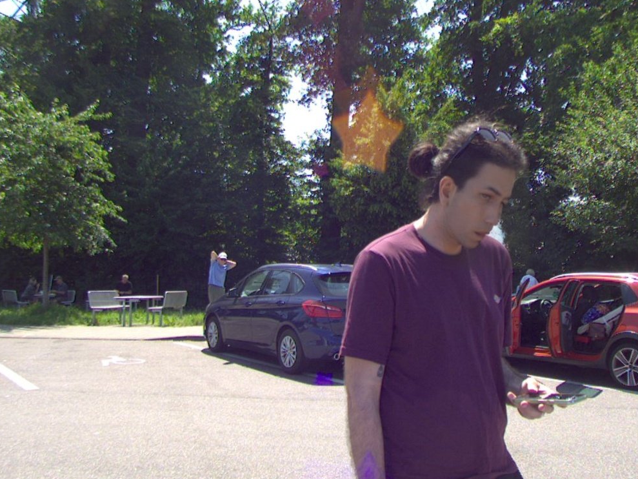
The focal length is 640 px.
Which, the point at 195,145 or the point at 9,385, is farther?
the point at 195,145

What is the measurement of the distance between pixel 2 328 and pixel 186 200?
1627cm

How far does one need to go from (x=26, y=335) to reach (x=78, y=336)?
1.11 metres

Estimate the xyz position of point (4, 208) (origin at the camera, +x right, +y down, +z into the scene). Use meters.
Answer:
(-8.54, -0.80, 17.39)

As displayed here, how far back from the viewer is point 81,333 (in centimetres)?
1409

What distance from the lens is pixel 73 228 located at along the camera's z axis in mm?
18183

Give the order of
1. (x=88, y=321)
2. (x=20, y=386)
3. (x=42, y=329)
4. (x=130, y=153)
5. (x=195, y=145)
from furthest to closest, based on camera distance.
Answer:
(x=195, y=145) > (x=130, y=153) > (x=88, y=321) > (x=42, y=329) > (x=20, y=386)

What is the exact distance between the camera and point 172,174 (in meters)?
26.0

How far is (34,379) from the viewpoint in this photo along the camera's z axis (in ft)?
27.9

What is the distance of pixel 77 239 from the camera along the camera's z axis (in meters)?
19.1

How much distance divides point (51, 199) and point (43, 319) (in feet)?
11.5

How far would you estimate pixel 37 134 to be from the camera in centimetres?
1787

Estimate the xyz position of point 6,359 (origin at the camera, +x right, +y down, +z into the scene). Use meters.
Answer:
(-5.08, 1.88, 10.32)

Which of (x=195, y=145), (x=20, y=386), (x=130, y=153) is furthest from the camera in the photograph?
(x=195, y=145)

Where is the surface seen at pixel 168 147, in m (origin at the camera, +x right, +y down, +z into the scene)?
(-6.39, -3.71, 27.21)

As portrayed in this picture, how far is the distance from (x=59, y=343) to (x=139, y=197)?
14758 millimetres

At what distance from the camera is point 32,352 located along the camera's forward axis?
1113cm

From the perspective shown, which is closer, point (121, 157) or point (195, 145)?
point (121, 157)

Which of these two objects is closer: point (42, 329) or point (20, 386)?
point (20, 386)

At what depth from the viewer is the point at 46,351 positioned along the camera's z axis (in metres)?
11.3

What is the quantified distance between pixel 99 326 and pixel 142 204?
12047 mm

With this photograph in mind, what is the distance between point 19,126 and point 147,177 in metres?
8.85

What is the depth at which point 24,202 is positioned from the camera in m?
17.0
